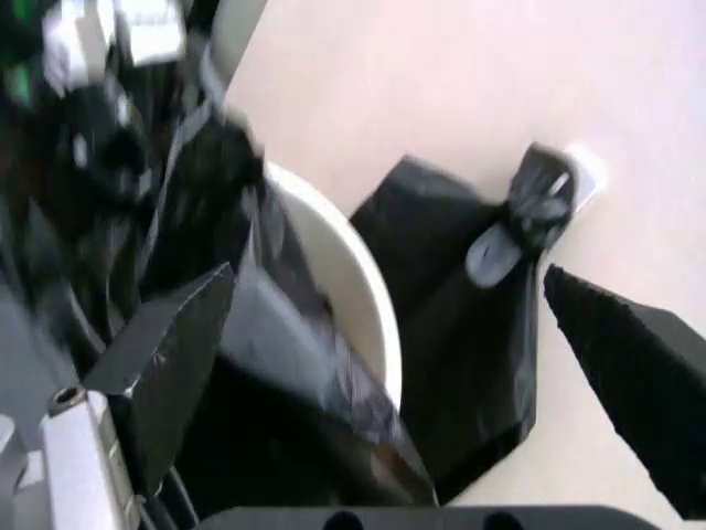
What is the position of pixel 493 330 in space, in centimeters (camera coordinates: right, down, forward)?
(17.2, 5.7, 42.1)

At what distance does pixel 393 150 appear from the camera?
55.4 centimetres

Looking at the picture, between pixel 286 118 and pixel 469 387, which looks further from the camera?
pixel 286 118

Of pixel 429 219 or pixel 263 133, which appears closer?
pixel 429 219

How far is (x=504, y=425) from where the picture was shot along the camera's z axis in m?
0.387

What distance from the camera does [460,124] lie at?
1.618 feet

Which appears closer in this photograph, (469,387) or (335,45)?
(469,387)

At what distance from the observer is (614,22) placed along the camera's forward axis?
1.281 ft

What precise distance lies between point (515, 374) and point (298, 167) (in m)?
0.455

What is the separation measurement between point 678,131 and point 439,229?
0.814ft

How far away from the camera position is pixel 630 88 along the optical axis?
0.382 meters

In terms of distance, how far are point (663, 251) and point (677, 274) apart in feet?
0.068

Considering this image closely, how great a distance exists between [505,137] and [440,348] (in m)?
0.220

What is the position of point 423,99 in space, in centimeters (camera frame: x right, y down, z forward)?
(11.0, -18.4, 52.7)

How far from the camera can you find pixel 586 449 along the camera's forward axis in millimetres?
397

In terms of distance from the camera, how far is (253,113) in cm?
75.4

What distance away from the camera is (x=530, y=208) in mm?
395

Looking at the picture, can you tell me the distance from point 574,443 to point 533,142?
270mm

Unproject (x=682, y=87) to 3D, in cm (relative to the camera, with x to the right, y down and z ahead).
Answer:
(33.8, -13.5, 35.7)

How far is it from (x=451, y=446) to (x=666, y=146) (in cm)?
33.2

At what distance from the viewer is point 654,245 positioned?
36.7 cm
